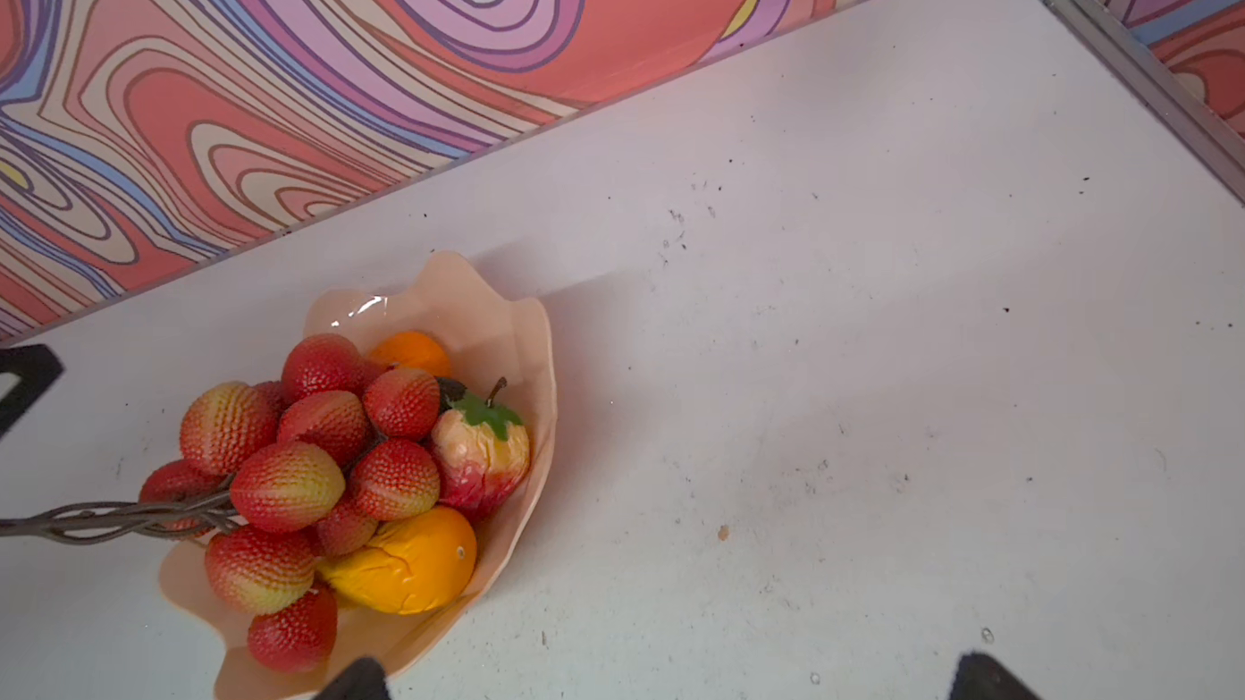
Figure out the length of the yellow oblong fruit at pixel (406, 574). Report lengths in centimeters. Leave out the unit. 7.4
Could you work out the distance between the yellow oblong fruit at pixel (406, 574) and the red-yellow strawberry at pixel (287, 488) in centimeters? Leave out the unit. 6.7
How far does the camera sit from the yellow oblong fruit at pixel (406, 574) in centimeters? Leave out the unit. 29.7
